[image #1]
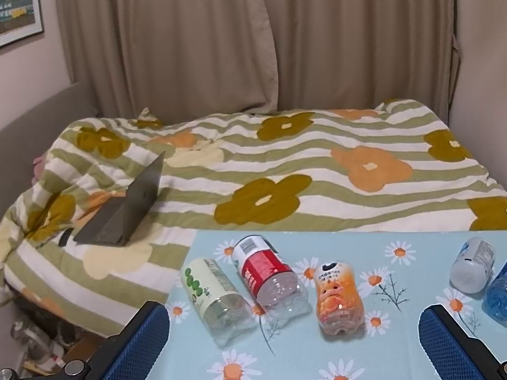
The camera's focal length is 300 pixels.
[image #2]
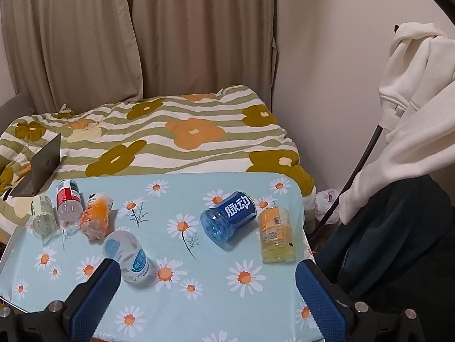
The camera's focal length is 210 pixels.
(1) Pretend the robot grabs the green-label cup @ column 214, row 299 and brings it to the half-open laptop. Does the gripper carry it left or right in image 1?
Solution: left
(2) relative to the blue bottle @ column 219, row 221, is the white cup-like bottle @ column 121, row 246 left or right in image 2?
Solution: left
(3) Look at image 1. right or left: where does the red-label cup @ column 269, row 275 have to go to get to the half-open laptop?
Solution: left
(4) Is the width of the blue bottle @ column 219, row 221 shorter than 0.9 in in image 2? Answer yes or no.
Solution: no
